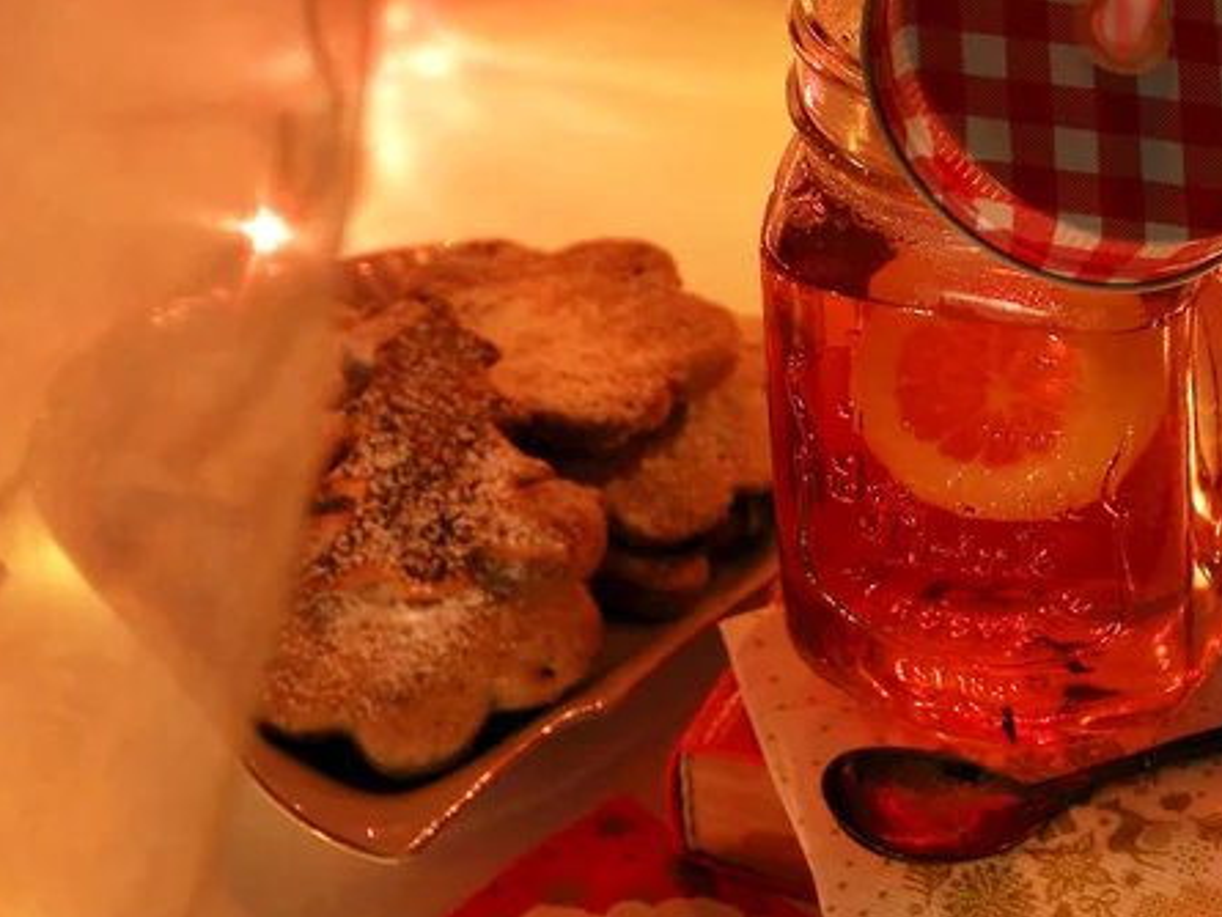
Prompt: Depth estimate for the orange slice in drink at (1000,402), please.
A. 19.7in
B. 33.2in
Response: A

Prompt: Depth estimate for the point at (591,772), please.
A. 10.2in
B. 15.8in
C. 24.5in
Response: C

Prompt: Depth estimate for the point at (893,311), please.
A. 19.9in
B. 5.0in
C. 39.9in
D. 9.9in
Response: A

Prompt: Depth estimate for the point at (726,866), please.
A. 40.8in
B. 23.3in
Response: B

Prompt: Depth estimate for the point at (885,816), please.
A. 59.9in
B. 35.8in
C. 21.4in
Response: C

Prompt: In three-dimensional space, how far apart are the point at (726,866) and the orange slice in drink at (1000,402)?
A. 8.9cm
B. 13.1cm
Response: B

